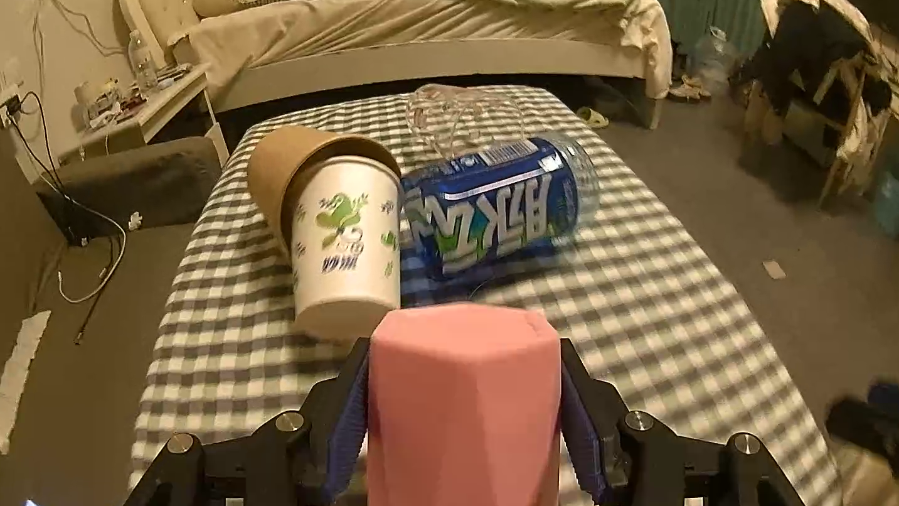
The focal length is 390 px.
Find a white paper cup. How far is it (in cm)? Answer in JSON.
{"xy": [345, 215], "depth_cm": 18.4}
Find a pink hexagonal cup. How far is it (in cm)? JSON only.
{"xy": [464, 383], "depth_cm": 8.2}
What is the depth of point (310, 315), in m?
0.17
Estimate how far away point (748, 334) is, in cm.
19.7
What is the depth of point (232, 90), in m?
1.14
